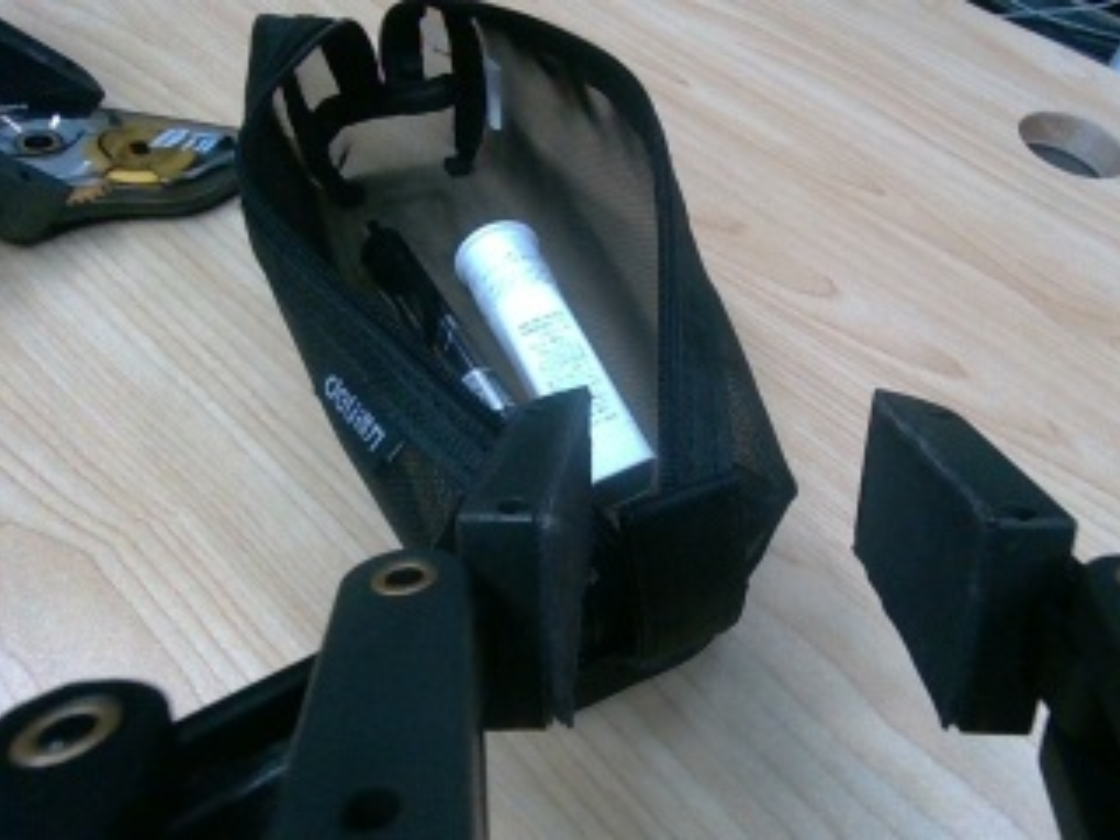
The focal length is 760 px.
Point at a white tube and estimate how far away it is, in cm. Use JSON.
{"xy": [502, 271], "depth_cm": 21.5}
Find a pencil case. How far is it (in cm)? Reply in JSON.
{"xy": [456, 127], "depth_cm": 26.3}
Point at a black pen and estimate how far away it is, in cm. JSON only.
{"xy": [400, 274], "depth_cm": 22.9}
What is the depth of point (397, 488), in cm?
11.7
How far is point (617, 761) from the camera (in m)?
0.165
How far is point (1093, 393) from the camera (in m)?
0.248
